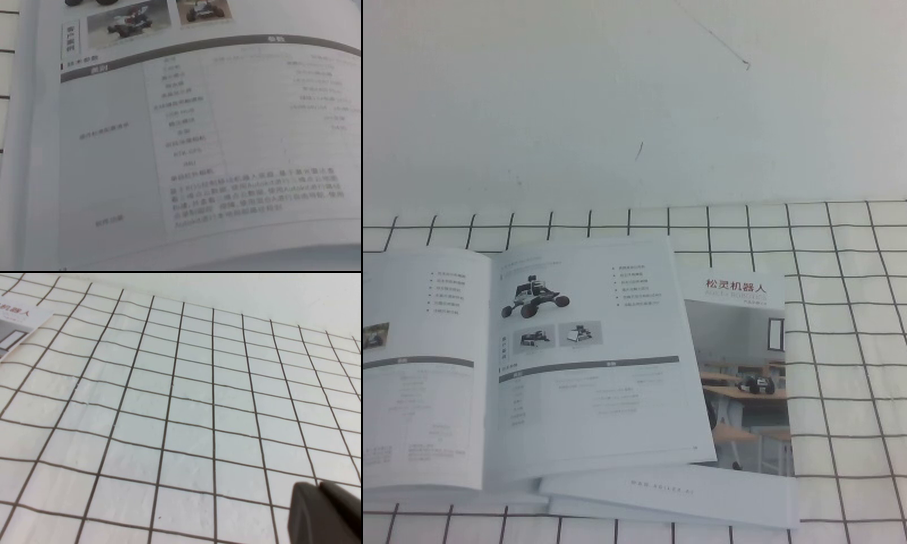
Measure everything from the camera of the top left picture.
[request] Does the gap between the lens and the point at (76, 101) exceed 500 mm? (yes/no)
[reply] No.
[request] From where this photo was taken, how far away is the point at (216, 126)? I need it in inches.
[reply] The distance from the camera to the point at (216, 126) is 12.6 in.
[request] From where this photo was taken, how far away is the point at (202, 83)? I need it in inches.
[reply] Relative to the camera, the point at (202, 83) sits at a depth of 13.4 in.
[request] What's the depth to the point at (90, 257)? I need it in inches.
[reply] The point at (90, 257) appears at a camera distance of 11.6 in.
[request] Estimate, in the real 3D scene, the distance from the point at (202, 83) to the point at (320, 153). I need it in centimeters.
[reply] The distance from the point at (202, 83) to the point at (320, 153) is 6.9 cm.
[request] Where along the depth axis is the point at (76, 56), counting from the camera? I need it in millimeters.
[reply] In camera coordinates, the point at (76, 56) has a depth of 391 mm.
